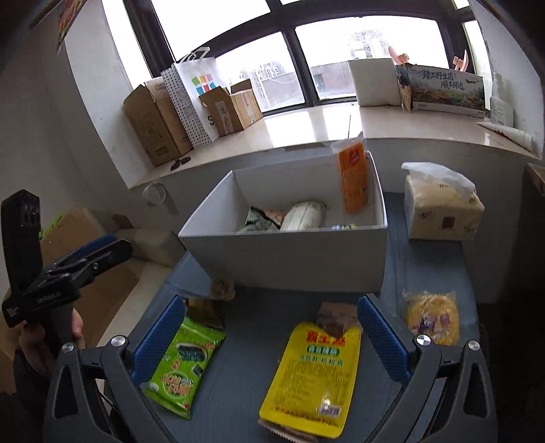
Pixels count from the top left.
Q: What is the distance between the camera and the spot at 240,404? (in centimetres)
A: 19.9
Q: If I drew a straight line from the spot at 278,225 to the spot at 393,267, how long would it be? (in centimetres)
A: 20.3
Q: Out of the spot at 311,170 and the spot at 128,94, which is closer in?
A: spot at 311,170
Q: How far is the spot at 311,170 away from the spot at 240,404? (in centimetres)
A: 39.9
Q: Estimate how far from the lens the spot at 139,136 is. (in centimetres)
A: 78.9
Q: Which is nearer to us in this shot, the spot at 393,267 or the spot at 278,225?
A: spot at 393,267
Q: What's the distance to the spot at 363,182 from the camera position? (in centimetres)
A: 33.7
